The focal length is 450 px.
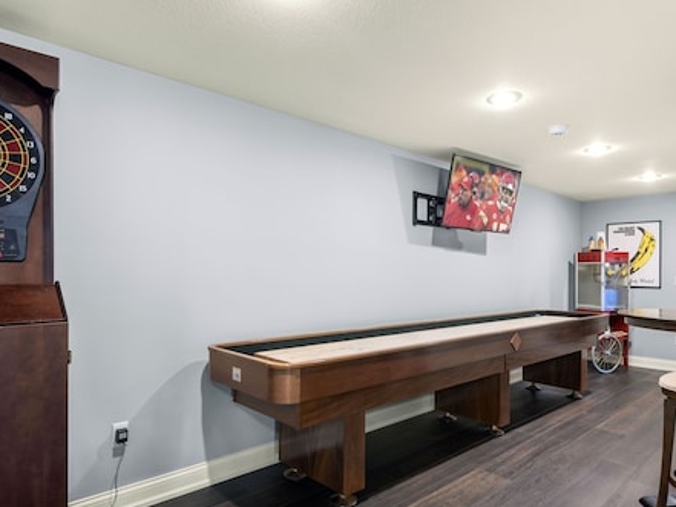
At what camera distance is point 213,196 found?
108 inches

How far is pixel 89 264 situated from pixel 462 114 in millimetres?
2487

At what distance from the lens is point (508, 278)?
201 inches

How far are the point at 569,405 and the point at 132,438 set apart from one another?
12.4 ft

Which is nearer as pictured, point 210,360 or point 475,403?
point 210,360

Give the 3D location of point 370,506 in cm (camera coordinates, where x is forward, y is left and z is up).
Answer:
(235, -17, -137)

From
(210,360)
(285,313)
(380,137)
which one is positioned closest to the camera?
(210,360)

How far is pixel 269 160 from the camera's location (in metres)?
3.01

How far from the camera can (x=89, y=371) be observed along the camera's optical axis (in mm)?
2222

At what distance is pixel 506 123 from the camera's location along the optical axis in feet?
10.8

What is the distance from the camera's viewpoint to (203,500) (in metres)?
2.42

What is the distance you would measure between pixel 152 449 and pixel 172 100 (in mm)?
1965

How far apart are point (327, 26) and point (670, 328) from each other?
2131mm

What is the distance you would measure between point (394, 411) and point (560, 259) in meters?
3.68

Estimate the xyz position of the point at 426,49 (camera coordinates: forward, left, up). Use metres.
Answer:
(2.23, -0.43, 0.99)

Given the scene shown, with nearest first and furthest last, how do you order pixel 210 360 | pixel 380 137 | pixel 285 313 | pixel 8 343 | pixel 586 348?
pixel 8 343
pixel 210 360
pixel 285 313
pixel 380 137
pixel 586 348

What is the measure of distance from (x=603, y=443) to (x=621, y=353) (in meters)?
3.07

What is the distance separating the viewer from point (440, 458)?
2.95 meters

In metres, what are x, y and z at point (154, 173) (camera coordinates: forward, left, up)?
(2.50, 1.02, 0.44)

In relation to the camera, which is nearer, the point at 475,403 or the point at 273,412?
the point at 273,412

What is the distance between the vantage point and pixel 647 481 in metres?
2.61

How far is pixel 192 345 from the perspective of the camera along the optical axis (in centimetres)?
260

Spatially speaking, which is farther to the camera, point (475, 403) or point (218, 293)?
point (475, 403)
